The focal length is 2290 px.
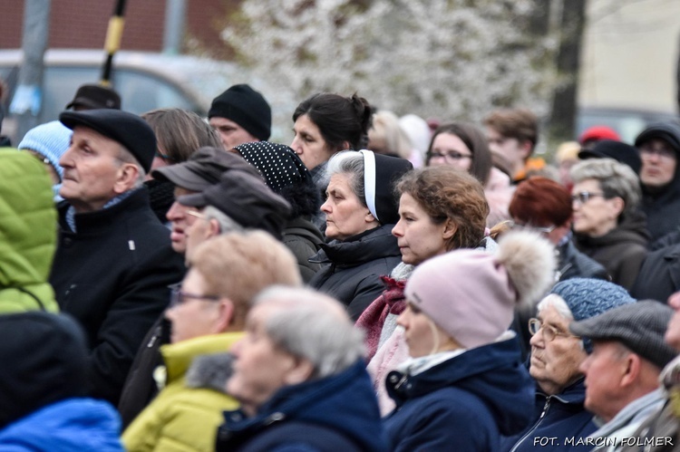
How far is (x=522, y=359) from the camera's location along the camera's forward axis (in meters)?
11.9

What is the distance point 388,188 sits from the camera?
11336mm

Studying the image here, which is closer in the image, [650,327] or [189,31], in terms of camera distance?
[650,327]

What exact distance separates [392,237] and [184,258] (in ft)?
5.33

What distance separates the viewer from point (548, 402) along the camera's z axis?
994cm

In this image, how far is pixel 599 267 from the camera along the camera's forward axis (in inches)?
519

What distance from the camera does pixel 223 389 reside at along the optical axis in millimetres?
6734

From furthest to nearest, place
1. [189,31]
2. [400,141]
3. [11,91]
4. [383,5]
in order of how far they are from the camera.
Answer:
[189,31] → [383,5] → [11,91] → [400,141]

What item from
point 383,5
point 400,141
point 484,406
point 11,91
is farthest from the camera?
point 383,5

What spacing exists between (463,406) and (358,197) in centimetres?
367

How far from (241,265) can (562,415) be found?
3261 millimetres

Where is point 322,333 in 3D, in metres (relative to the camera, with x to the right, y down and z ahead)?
(-0.05, 0.28, 5.98)

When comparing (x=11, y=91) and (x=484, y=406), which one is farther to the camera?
(x=11, y=91)

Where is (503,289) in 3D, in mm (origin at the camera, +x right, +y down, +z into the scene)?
(575, 223, 8031)

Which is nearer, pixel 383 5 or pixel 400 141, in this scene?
pixel 400 141

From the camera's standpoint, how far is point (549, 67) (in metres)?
32.0

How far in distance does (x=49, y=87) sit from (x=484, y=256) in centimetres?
1616

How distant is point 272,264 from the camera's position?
681 cm

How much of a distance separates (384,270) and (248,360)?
4.76 metres

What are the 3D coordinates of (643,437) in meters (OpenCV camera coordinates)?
(1.01, 0.71, 7.64)

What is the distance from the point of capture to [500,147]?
1837 cm

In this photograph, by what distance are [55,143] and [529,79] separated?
19414 millimetres

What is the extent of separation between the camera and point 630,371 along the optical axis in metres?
8.27
